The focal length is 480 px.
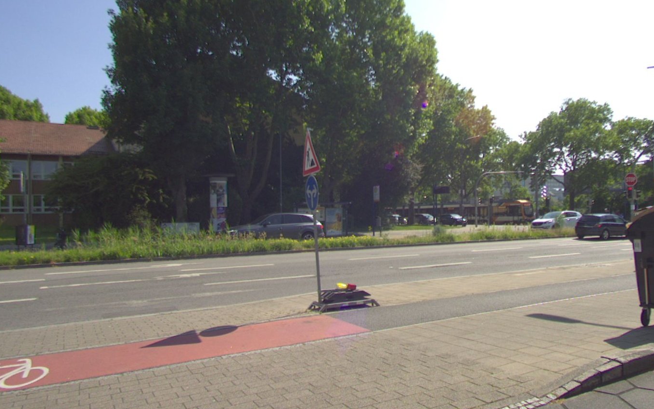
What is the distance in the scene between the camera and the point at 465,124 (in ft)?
200

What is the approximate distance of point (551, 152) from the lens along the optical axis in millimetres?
71406

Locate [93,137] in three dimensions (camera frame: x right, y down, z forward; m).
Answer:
(-30.41, -8.49, 64.85)

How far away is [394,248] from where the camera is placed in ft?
68.6

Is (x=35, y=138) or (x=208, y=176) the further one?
(x=35, y=138)

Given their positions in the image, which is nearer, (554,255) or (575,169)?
(554,255)

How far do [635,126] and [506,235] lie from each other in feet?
184

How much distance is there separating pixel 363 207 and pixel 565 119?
47789 millimetres

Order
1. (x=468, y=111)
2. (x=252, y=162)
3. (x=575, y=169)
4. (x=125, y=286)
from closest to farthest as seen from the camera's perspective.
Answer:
1. (x=125, y=286)
2. (x=252, y=162)
3. (x=468, y=111)
4. (x=575, y=169)

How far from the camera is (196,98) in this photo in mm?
30037

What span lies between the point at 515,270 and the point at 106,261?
13182 mm

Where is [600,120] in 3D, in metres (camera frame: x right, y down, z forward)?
(41.52, -12.42, 70.12)

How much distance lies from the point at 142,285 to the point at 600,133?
70663 mm

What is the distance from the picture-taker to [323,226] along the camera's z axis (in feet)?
77.0

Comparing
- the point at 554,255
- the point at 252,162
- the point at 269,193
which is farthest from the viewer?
the point at 269,193

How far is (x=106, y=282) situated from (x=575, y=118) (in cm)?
7548

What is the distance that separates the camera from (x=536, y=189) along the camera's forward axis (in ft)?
208

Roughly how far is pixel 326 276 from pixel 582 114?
2976 inches

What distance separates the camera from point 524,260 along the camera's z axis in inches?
622

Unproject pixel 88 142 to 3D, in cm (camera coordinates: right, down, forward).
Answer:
(-2967, -754, 6213)

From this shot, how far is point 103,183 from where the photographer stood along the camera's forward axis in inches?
1409

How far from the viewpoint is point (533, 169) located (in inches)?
2851

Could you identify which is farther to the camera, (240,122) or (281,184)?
(281,184)
